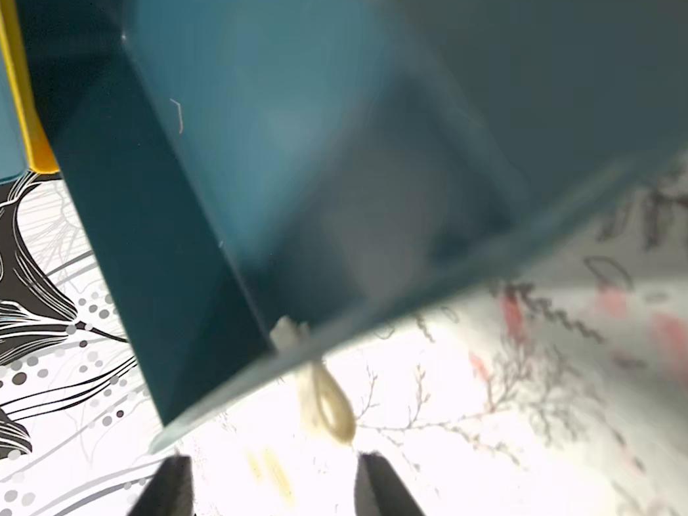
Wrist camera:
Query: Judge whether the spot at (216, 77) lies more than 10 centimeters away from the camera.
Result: Yes.
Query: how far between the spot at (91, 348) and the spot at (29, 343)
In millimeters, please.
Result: Approx. 78 millimeters.
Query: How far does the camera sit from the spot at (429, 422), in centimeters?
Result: Approx. 14.3 centimeters.
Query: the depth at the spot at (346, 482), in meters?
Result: Approx. 0.200 meters.
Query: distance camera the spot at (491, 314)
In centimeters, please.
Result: Approx. 11.3 centimeters.
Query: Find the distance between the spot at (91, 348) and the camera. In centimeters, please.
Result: Approx. 57.5 centimeters.
